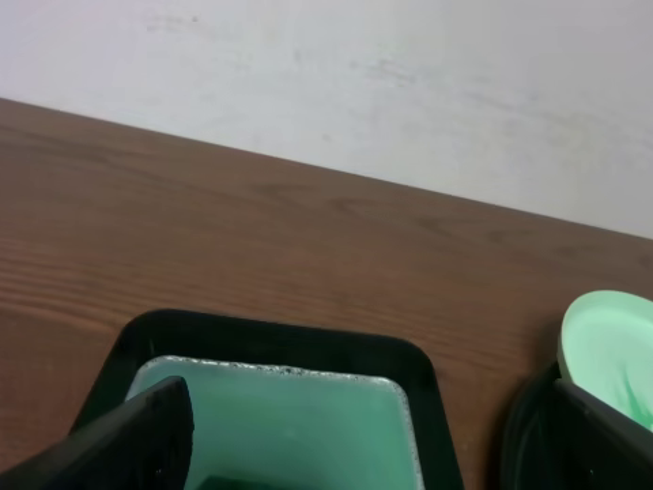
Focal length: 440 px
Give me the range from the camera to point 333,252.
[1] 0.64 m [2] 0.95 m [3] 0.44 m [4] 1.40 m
3
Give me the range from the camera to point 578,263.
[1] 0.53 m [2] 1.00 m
1
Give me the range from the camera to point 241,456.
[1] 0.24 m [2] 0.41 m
1
